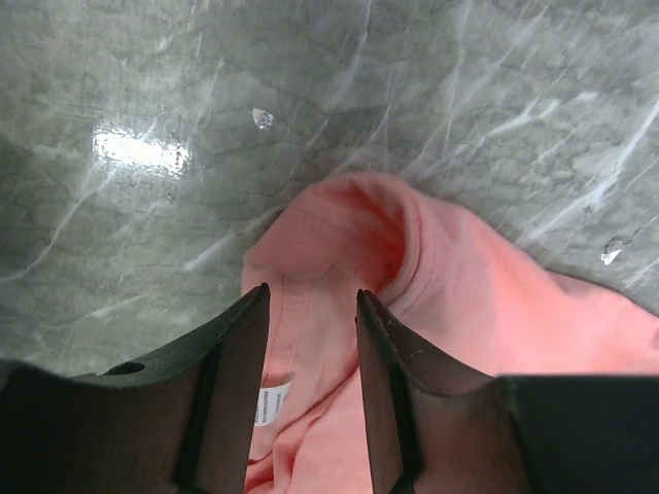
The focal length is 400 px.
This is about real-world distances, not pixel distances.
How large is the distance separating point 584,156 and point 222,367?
161 mm

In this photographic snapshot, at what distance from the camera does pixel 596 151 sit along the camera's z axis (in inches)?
6.38

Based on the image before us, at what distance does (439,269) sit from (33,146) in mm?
151

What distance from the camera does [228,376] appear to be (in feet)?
0.30

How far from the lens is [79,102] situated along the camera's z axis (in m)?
0.12

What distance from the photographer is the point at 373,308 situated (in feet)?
0.40

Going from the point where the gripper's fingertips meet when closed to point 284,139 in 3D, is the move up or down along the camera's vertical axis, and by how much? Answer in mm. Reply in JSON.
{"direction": "up", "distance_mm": 55}

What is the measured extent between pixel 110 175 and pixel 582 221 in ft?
0.64

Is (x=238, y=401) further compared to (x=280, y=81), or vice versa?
(x=280, y=81)

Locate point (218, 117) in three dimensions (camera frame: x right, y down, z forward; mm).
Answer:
(-36, -43, 131)

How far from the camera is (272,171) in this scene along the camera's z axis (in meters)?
0.14

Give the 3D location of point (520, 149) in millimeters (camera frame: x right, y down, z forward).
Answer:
(75, -39, 156)

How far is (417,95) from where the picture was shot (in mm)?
138

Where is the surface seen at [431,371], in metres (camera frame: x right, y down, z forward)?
(0.020, 0.023, 0.076)

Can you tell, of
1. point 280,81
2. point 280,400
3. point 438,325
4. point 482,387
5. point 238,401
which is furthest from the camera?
point 280,400

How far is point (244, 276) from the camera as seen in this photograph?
0.16m

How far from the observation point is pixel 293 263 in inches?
6.58

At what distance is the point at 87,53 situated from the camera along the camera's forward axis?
11.5 centimetres

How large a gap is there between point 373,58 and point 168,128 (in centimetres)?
7.0

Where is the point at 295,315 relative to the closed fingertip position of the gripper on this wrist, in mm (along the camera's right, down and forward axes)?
(-9, 12, 35)

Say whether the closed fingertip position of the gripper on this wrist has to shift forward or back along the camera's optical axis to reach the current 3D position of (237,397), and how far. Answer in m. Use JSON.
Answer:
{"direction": "back", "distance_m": 0.050}

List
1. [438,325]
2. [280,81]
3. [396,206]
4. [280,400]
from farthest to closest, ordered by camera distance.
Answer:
[280,400]
[438,325]
[396,206]
[280,81]

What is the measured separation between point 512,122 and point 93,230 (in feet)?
0.52

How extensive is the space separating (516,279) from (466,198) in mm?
53

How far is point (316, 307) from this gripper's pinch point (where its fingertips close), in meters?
0.03

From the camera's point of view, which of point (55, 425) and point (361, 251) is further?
point (361, 251)

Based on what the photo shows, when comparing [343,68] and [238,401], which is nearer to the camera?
[238,401]
